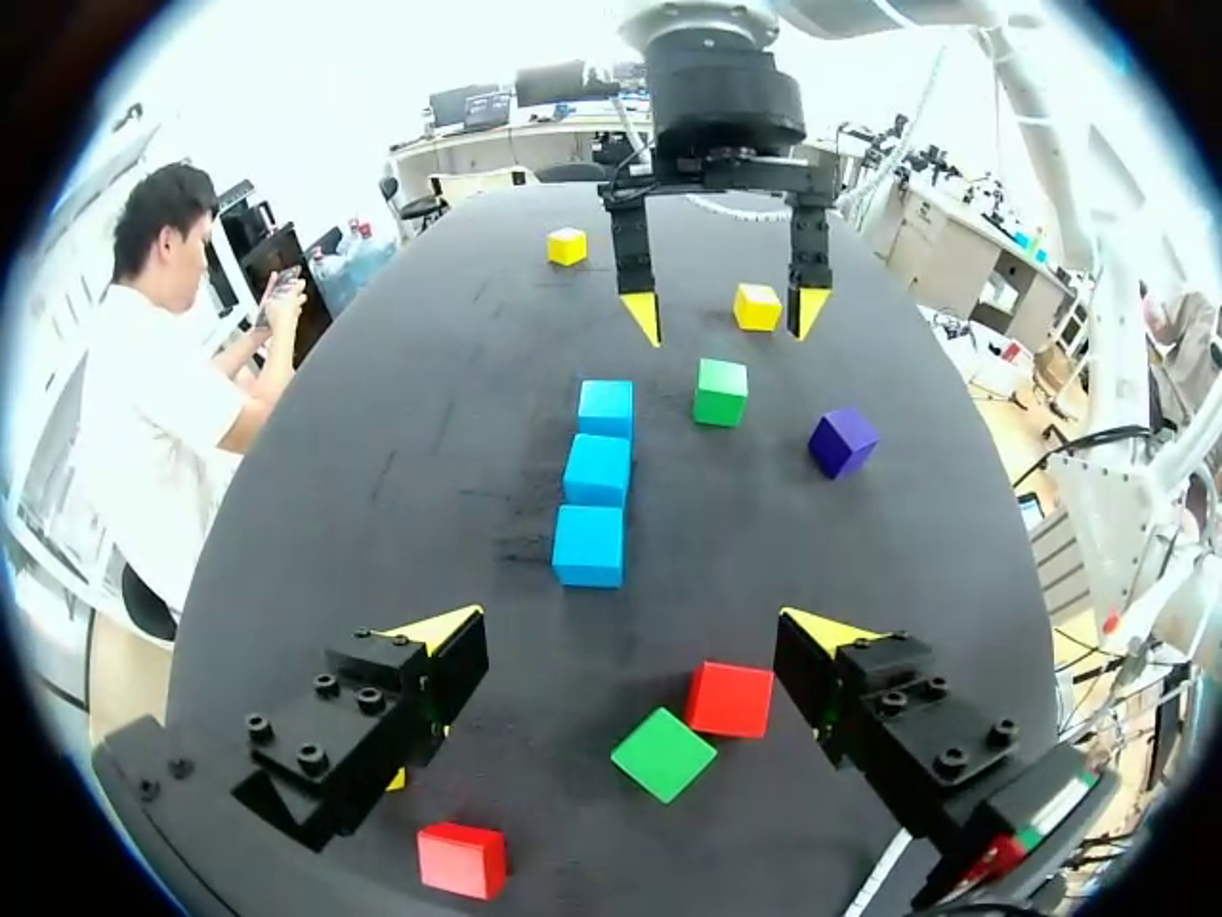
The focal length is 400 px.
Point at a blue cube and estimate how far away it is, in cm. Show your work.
Position in the image: (587, 553)
Opposite edges: (555, 545), (623, 548)
Apparent span = √((623 − 555)² + (548 − 545)²) = 68 px
Real span ≈ 3.1 cm
Depth = focal length × real span ÷ apparent span = 400 × 3.1 ÷ 68 = 18.2 cm
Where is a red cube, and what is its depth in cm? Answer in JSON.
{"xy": [732, 696], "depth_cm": 14.0}
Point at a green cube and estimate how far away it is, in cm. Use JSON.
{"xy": [663, 755], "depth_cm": 12.6}
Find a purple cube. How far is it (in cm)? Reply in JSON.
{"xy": [842, 444], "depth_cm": 21.6}
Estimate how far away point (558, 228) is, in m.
0.454
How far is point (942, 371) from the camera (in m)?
0.312
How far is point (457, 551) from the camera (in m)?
0.204
